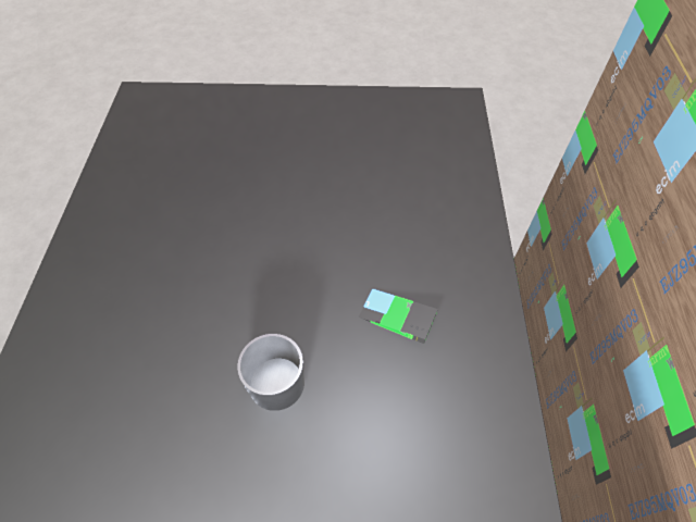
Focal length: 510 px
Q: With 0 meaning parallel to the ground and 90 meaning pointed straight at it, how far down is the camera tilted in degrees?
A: approximately 56 degrees
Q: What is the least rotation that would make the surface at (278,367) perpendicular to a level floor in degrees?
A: approximately 90 degrees
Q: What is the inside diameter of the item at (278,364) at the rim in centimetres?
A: approximately 9.0 centimetres
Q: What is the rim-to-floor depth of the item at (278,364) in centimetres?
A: approximately 8.0 centimetres
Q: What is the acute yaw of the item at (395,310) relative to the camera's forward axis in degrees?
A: approximately 65 degrees
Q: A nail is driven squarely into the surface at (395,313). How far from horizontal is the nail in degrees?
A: approximately 82 degrees
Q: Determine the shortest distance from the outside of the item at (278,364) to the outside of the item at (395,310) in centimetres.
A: approximately 13.7 centimetres
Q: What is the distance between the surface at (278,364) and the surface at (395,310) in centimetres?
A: approximately 22.4 centimetres
